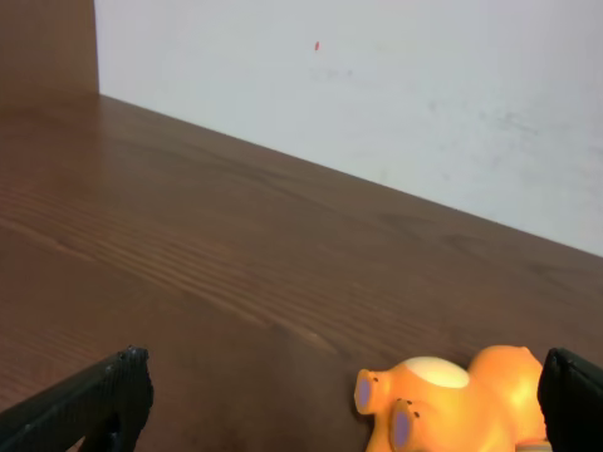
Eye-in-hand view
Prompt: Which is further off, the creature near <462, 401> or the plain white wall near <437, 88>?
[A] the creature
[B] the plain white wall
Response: [B] the plain white wall

